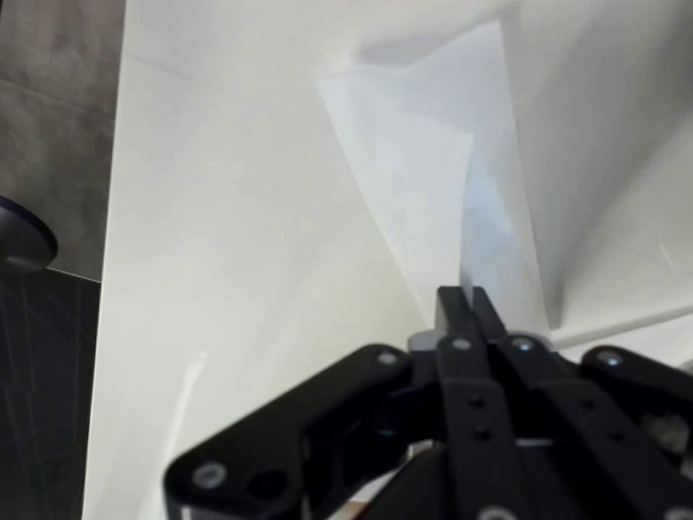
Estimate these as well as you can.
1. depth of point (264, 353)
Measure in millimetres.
approx. 429 mm
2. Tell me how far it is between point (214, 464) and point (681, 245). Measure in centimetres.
approx. 29.9 cm
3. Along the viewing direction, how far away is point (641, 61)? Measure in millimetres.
approx. 218 mm
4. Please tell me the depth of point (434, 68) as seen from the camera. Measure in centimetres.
approx. 22.9 cm
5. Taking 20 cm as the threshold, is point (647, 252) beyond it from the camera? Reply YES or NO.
YES
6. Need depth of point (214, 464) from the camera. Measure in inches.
approx. 3.5 in
